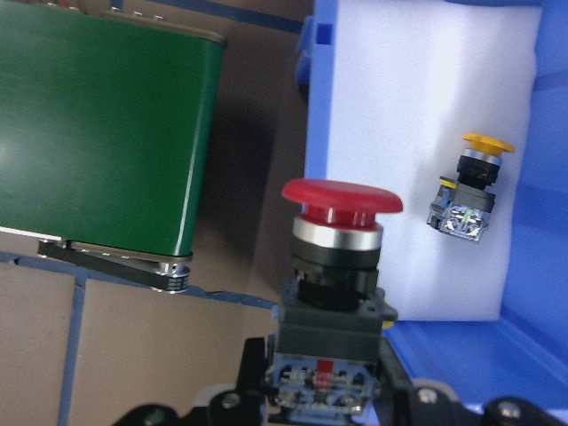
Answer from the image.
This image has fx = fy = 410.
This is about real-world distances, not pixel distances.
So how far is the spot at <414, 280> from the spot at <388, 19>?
Approximately 208 mm.
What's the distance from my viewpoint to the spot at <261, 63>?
Approximately 342 mm.
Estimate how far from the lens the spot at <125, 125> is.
Approximately 279 mm.
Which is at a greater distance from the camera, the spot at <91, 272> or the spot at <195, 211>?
The spot at <91, 272>.
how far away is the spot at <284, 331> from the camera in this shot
Approximately 135 mm.
